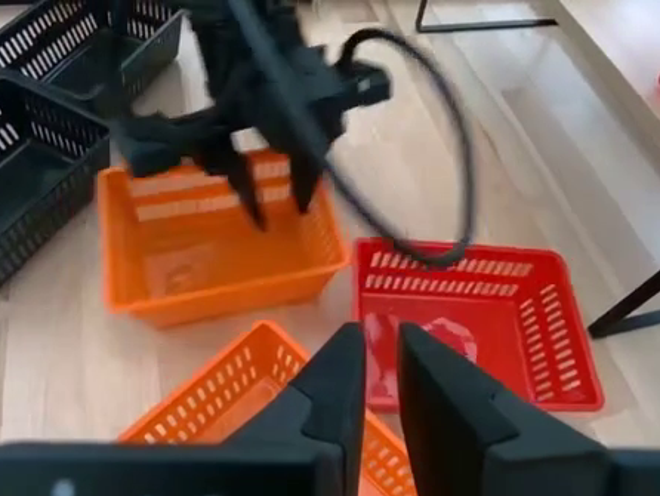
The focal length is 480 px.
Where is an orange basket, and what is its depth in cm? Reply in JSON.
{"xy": [197, 267], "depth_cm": 36.3}
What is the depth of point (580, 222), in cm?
43.9
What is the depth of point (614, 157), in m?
0.494
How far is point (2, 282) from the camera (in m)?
0.332
